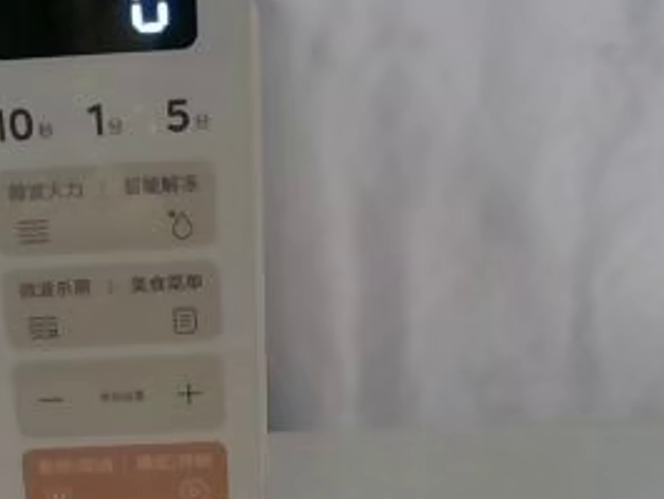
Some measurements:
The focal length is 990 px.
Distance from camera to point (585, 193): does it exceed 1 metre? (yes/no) No
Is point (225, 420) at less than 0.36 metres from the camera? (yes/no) Yes
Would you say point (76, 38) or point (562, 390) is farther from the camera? Point (562, 390)
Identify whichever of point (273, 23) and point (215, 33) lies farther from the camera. Point (273, 23)
